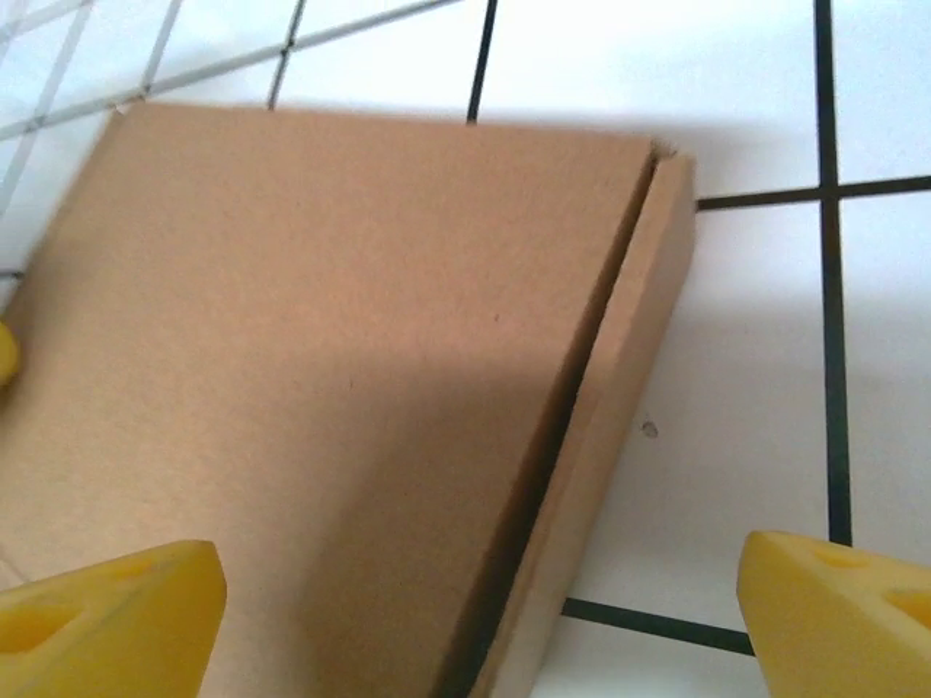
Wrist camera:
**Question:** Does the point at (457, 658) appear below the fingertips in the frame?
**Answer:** Yes.

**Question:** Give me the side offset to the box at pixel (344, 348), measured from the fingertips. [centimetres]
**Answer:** For the box at pixel (344, 348): 2.8 cm left.

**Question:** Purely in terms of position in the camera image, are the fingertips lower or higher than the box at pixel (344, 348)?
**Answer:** The fingertips are lower in the camera image.

